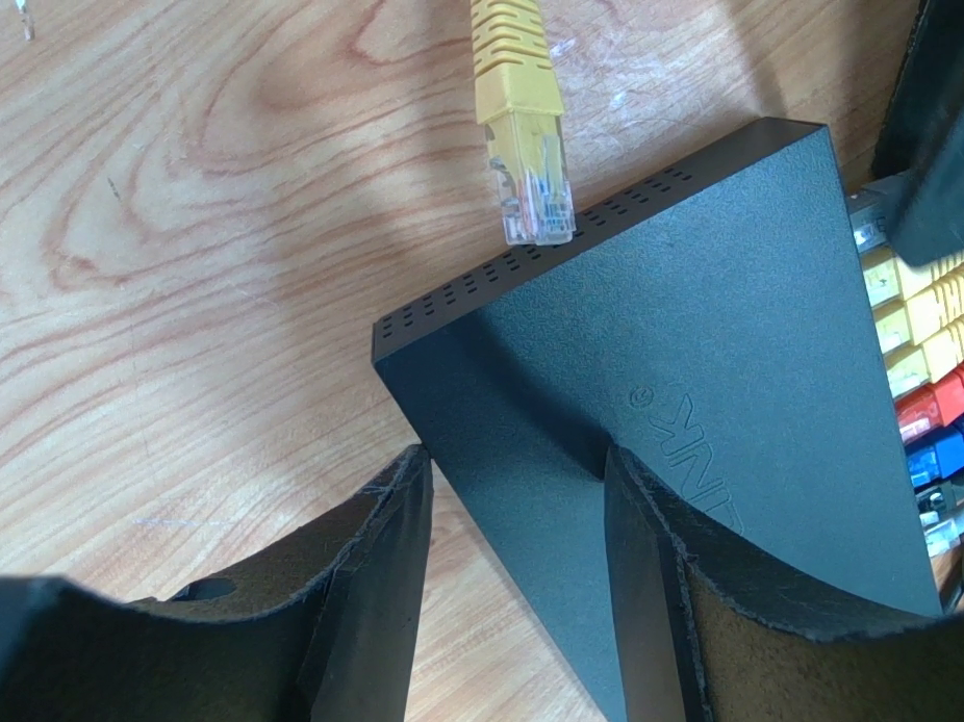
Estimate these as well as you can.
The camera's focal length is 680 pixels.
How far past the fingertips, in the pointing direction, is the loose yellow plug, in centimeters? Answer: 2.0
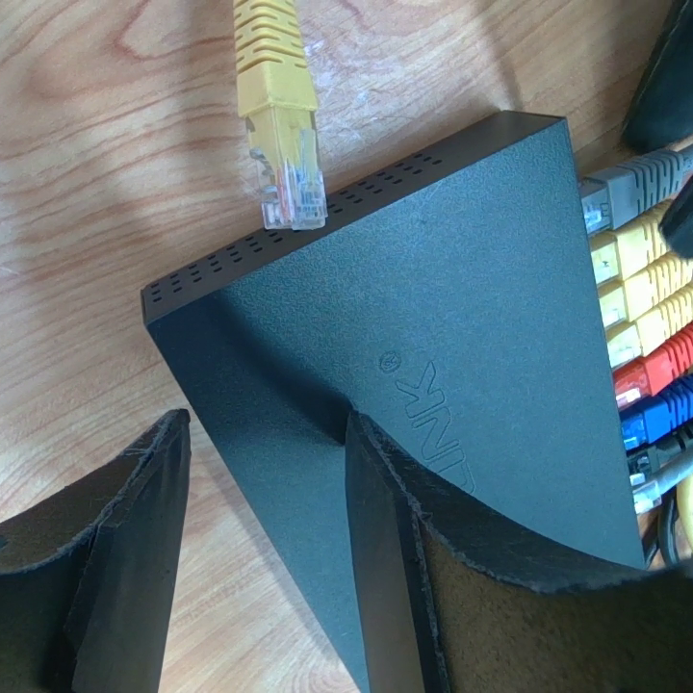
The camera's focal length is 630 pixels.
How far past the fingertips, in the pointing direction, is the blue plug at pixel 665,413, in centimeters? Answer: 2.2
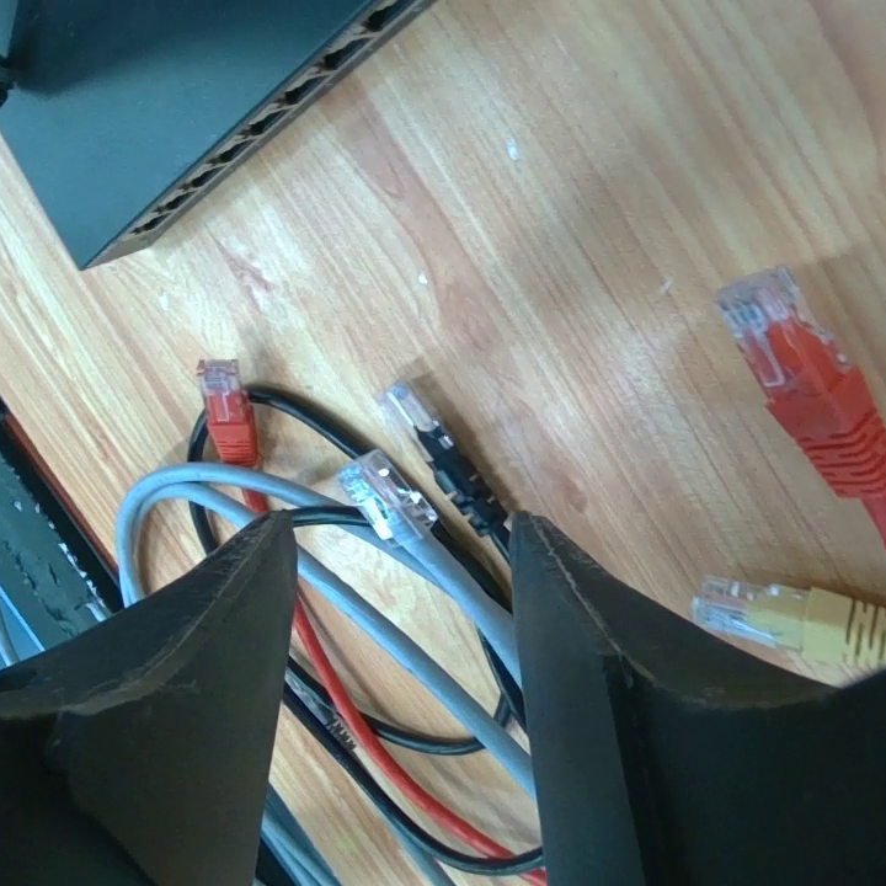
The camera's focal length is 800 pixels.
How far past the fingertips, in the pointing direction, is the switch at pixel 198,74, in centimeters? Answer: 8.9
